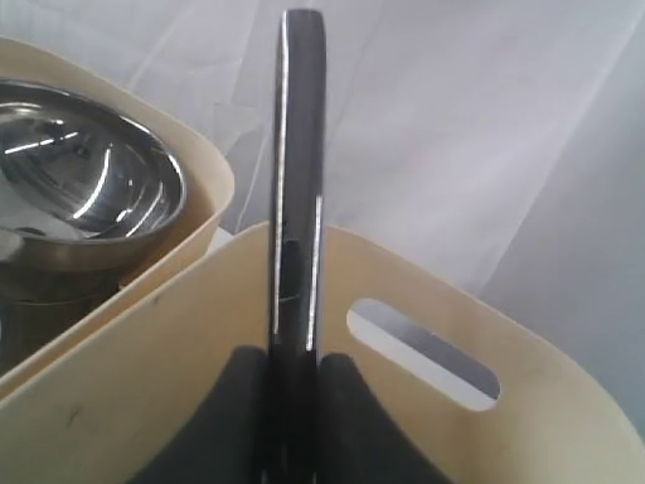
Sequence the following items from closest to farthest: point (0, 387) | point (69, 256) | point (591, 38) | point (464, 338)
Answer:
point (0, 387), point (69, 256), point (464, 338), point (591, 38)

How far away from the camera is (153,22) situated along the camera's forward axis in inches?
21.22

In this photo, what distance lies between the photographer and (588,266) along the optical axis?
0.463 metres

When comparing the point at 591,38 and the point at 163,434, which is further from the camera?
the point at 591,38

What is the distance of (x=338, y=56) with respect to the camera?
480mm

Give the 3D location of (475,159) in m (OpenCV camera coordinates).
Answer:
(0.114, -0.062, 0.467)

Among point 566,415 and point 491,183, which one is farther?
point 491,183

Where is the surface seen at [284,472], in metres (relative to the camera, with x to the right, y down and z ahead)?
(-0.007, 0.039, 0.106)

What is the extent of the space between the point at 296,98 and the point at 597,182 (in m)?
0.381

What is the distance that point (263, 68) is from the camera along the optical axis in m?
0.512

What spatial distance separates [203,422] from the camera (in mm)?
87

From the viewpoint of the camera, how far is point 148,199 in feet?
0.969

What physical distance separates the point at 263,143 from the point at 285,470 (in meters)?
0.458

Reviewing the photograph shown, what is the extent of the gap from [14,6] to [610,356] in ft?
2.048

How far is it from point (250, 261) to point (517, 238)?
0.863 ft

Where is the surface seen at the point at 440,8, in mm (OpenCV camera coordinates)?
(81, -162, 431)

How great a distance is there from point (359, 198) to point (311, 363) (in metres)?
0.423

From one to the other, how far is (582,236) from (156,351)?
33.4 centimetres

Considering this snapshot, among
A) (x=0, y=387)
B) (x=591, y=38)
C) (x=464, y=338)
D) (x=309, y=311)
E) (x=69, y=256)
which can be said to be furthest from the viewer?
(x=591, y=38)

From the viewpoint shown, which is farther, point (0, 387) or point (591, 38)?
point (591, 38)

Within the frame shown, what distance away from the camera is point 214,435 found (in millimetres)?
84

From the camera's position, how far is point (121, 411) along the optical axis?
9.08 inches

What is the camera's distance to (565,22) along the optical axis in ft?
1.318
